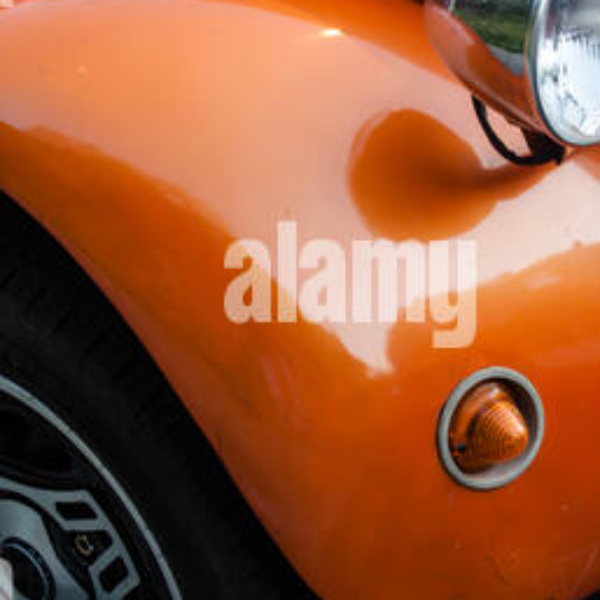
1. Grasp planning: width of the amber turn signal light seen at column 491, row 428?
1. 9 centimetres
2. 17 centimetres
1. 9 centimetres
2. How far off is the amber turn signal light seen at column 491, row 428 from whoever took this picture?
1. 351 centimetres
2. 552 centimetres
3. 223 centimetres
4. 142 centimetres
4. 142 centimetres
